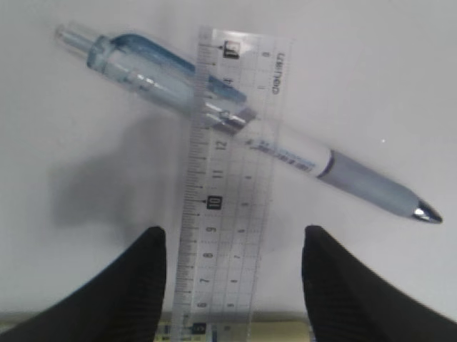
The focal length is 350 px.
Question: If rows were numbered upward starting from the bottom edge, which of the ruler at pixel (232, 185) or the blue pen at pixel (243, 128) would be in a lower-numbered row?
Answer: the ruler

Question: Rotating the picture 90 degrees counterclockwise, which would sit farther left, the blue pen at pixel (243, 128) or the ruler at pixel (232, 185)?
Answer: the blue pen

